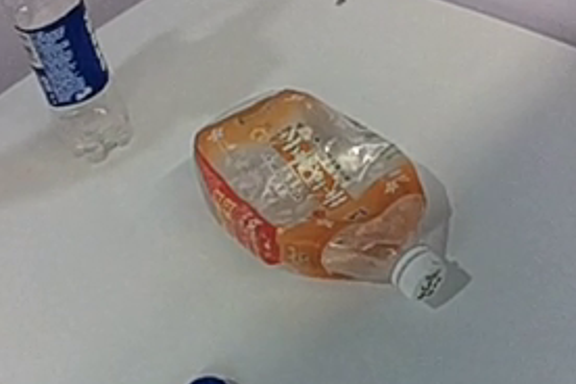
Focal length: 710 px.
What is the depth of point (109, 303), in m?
0.480
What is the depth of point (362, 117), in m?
0.583
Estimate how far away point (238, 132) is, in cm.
48.8
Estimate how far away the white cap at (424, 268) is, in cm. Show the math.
True size ≈ 3.0 cm
Edges: (406, 293), (436, 253)
Size in pixels = sqrt((436 - 406)^2 + (293 - 253)^2) = 50 px
Depth = focal length * true size / size in pixels = 710 * 3.0 / 50 = 42.6 cm
